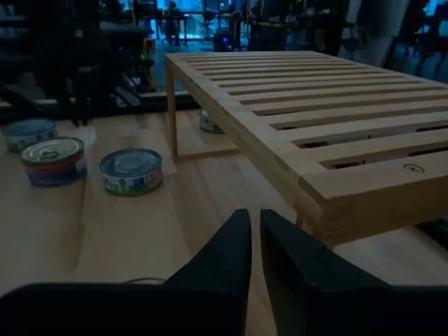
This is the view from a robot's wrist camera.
1. What is the projected distance from the fingertips to the green-labelled tin seen at x=130, y=166 along the approach direction, in millimetres?
300
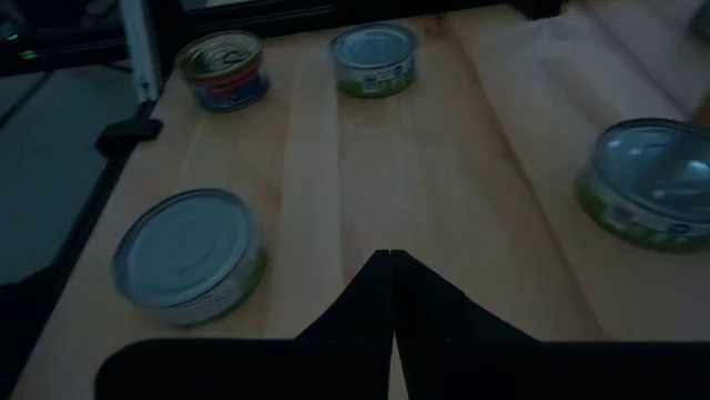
2. What is the projected distance from the fingertips to the green-labelled tin seen at x=645, y=179 along the approach direction, in millimetres?
107
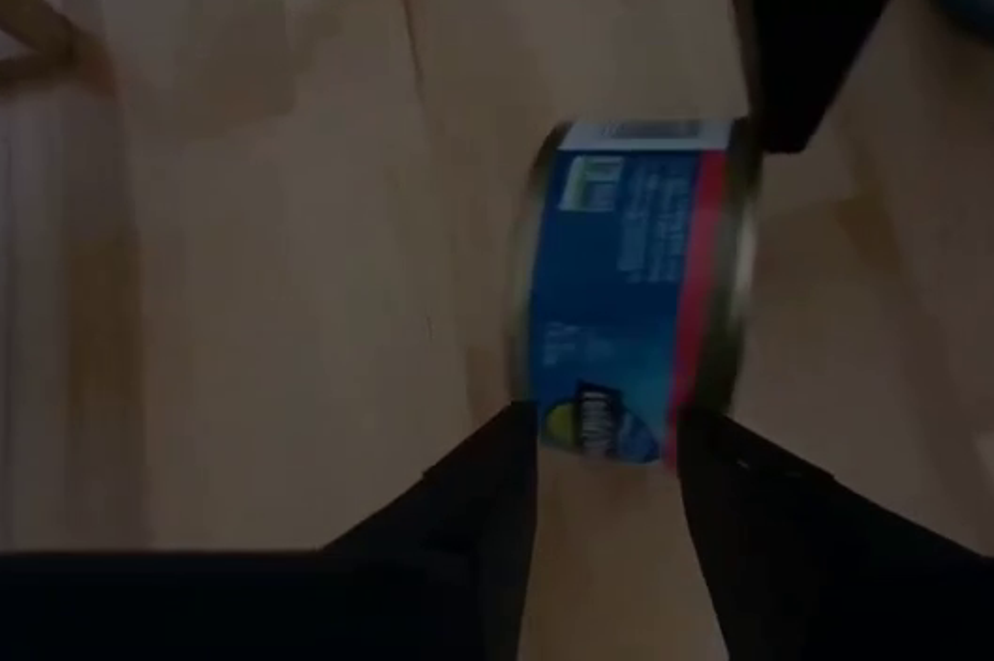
3. What is the projected distance from the fingertips to the tin seen at x=637, y=228 along the approach direction, in millimetres?
9
